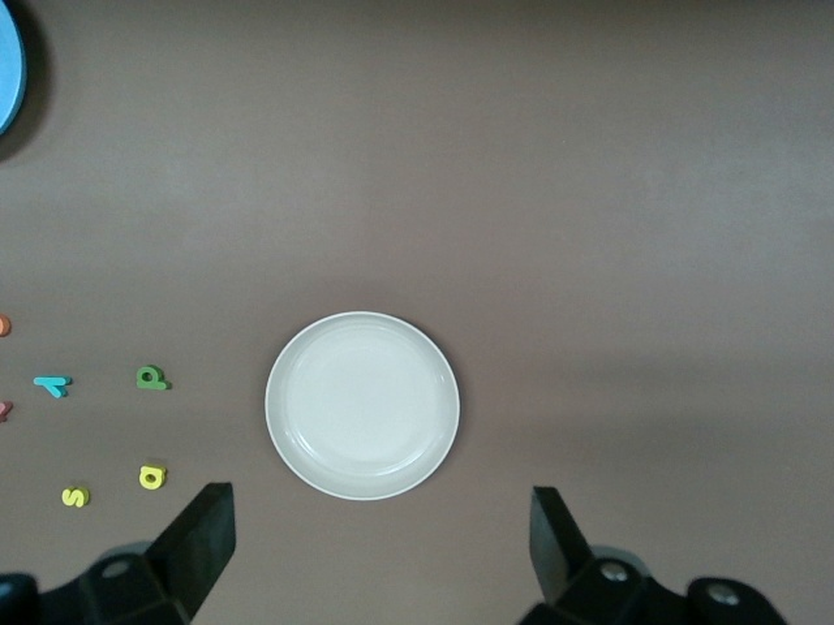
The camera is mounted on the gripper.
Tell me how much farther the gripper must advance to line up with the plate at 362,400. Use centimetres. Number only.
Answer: 36.3
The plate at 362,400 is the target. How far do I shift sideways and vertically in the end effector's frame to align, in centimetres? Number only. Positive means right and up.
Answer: (-4.6, -7.3)
